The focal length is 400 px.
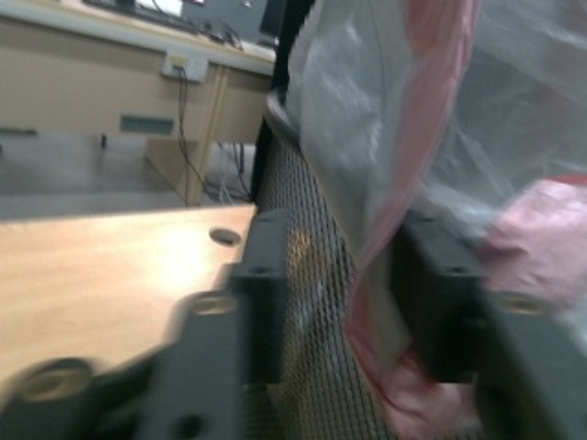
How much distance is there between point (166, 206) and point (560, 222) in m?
1.861

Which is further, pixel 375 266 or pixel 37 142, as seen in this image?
pixel 37 142

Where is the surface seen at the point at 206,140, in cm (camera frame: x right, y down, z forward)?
(-38.5, -35.4, 177.3)

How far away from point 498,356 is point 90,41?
156.9 centimetres

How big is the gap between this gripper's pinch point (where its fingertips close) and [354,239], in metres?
0.010

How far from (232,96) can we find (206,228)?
1.248 metres

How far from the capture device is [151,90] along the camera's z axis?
152.3cm

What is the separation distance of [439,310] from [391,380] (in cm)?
3.0

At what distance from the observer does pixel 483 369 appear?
0.070 m

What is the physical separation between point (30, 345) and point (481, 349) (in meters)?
0.389

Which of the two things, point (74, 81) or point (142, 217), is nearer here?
point (142, 217)

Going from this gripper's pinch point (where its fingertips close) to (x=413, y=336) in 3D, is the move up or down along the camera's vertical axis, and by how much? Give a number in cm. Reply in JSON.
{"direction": "down", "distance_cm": 1.9}

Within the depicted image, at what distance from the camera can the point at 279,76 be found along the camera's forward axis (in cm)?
150.7

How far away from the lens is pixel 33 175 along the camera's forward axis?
1745mm

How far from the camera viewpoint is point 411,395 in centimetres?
9.2

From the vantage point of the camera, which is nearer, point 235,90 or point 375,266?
point 375,266

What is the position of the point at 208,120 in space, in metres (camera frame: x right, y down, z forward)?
(-0.368, -0.432, 1.729)

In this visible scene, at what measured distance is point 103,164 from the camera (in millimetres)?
2038

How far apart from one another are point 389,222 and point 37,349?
1.191 feet

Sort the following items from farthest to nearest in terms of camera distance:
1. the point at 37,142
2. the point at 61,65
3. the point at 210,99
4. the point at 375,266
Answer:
the point at 37,142
the point at 210,99
the point at 61,65
the point at 375,266

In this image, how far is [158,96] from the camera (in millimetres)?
1552

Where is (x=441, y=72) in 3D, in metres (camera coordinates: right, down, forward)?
(0.034, -0.034, 0.091)

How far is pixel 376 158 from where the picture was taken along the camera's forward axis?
11.0 cm

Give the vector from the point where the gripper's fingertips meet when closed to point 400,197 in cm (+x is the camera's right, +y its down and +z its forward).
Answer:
(1.4, -1.3, -1.6)

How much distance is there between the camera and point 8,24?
118.5 cm

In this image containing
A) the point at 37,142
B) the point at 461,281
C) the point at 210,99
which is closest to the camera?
the point at 461,281

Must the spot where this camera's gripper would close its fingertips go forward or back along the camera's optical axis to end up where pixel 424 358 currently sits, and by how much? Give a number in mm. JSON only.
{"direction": "back", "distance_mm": 30}
